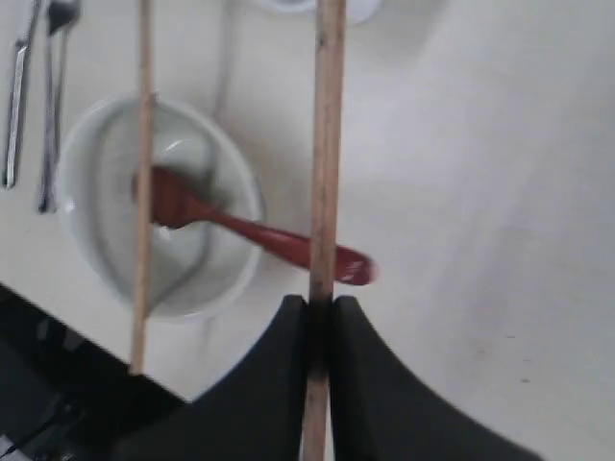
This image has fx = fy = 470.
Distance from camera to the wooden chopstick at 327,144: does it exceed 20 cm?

nope

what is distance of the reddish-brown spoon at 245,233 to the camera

22 cm

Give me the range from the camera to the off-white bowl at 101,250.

29 cm

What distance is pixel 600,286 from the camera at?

23 cm

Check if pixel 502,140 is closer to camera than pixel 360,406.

nope

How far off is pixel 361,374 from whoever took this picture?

8 cm

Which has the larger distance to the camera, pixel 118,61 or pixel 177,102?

pixel 118,61

